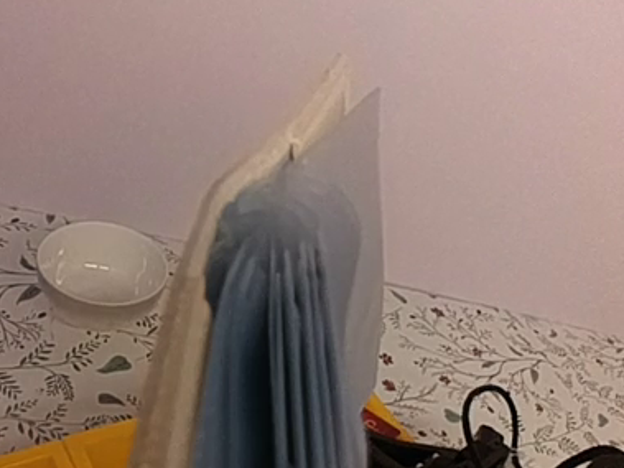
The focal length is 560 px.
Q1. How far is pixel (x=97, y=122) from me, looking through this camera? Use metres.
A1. 0.551 metres

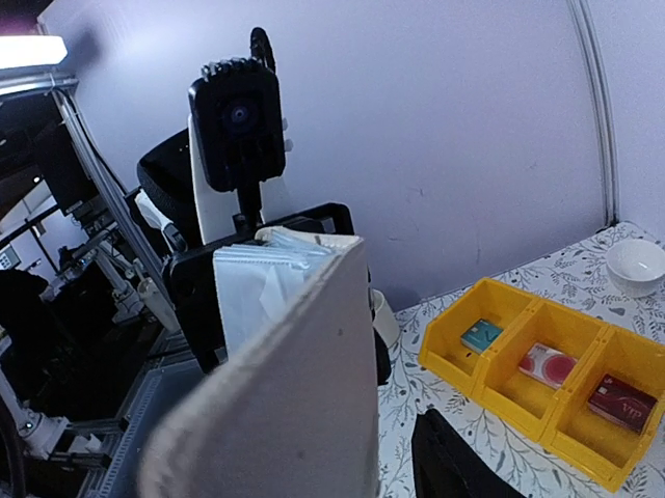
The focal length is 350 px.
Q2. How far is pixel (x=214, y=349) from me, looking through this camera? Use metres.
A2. 0.164 metres

